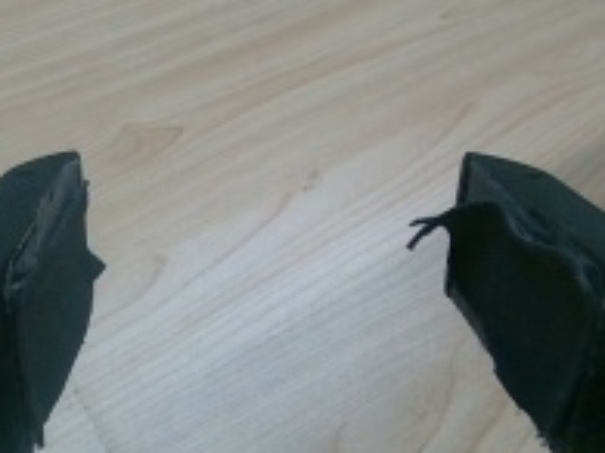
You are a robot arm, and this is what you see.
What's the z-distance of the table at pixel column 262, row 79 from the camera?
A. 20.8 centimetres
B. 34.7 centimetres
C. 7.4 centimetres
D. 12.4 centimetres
B
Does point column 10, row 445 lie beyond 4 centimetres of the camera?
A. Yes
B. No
A
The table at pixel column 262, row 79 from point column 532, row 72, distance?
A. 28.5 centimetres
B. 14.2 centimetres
B
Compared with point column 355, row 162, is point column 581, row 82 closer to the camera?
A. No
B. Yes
A
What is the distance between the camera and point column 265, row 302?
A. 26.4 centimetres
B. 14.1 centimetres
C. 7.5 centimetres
A
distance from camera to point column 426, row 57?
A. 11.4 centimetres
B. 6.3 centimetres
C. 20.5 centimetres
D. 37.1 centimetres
D
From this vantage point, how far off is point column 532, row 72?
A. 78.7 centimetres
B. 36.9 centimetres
B
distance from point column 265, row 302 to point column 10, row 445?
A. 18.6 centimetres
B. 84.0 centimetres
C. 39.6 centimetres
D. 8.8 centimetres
A
